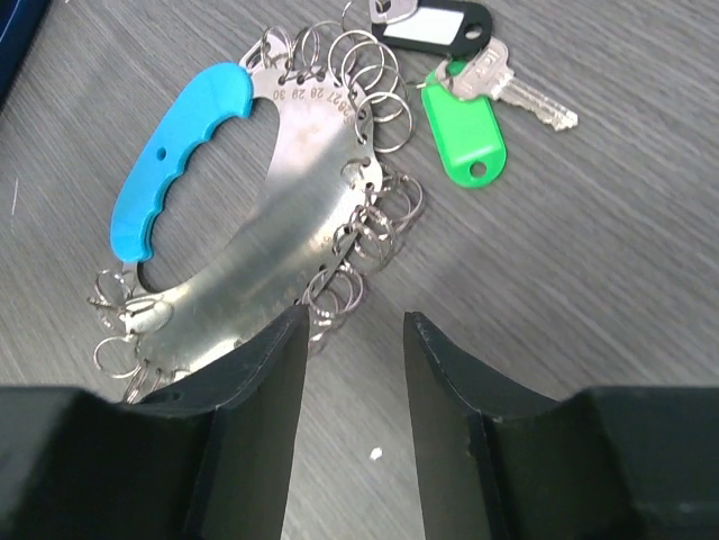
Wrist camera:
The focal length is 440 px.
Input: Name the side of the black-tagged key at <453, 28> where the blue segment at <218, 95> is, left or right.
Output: left
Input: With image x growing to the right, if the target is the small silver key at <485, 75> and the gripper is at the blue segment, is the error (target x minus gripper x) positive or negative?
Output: positive
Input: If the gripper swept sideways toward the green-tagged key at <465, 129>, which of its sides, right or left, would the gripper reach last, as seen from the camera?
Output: right
